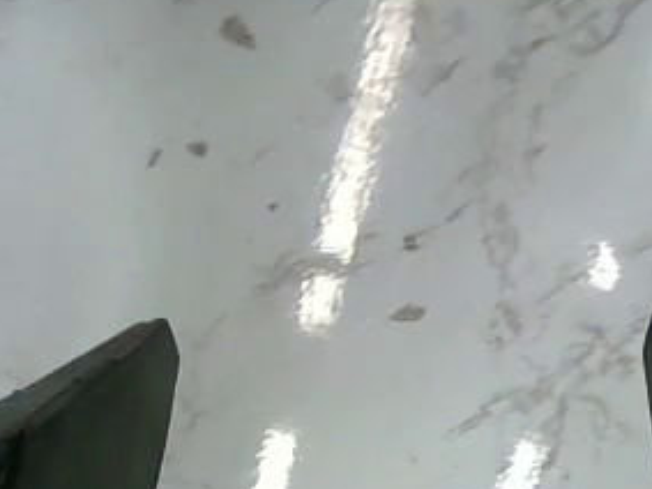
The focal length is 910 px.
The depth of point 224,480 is 30.6 cm.
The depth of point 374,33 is 24.2 cm.
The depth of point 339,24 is 23.9 cm.
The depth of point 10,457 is 9.5 cm.
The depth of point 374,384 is 29.8 cm.
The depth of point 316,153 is 25.5 cm.
